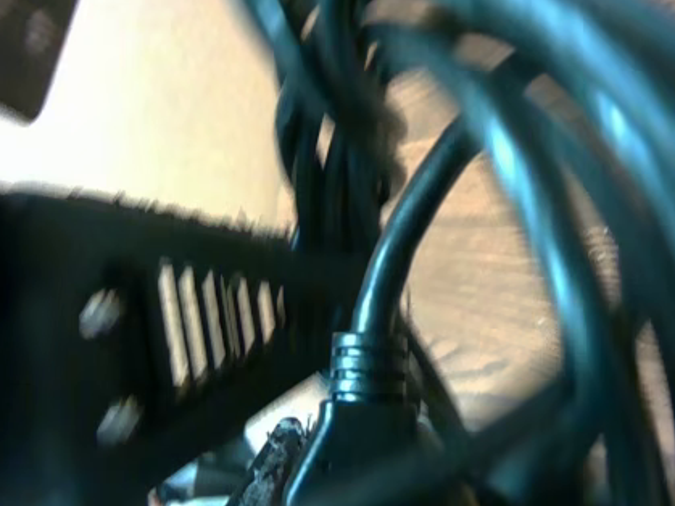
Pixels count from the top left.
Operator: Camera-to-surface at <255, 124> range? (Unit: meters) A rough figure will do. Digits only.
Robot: 0.93
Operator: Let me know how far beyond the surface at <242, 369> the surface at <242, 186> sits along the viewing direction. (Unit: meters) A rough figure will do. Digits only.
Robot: 0.82
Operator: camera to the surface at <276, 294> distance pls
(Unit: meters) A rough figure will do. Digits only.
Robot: 0.12
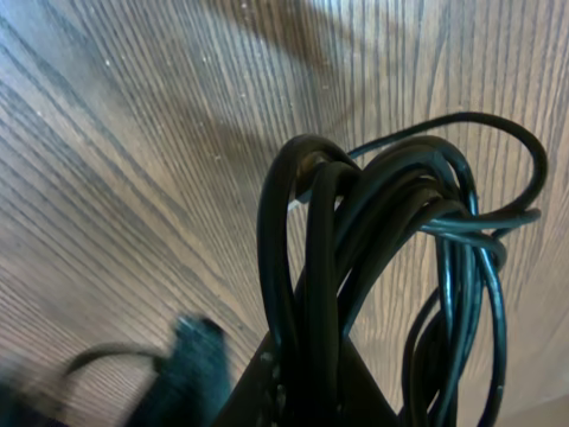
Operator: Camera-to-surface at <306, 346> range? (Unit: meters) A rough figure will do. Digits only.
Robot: 0.08
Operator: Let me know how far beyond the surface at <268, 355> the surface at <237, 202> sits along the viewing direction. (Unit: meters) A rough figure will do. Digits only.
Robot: 0.16
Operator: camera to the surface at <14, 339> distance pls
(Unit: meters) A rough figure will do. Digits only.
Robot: 0.29
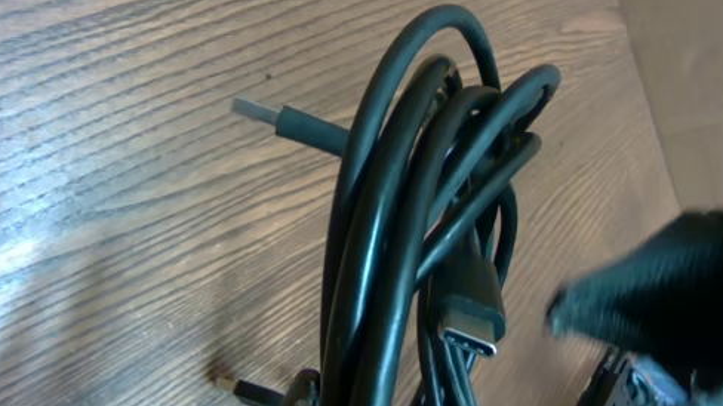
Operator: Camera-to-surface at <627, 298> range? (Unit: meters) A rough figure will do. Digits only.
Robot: 0.18
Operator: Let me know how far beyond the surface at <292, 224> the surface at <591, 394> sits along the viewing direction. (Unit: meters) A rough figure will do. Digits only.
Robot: 0.21
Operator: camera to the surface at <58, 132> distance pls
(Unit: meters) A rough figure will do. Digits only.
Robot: 0.22
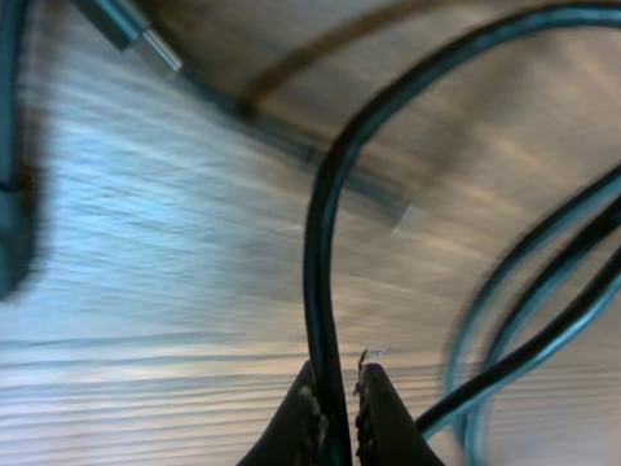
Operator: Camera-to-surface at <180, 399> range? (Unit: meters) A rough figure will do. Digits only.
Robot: 0.16
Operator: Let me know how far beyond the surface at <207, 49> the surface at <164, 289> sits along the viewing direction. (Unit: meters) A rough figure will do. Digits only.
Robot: 0.04
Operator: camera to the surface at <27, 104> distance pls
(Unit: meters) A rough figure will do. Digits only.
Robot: 0.09
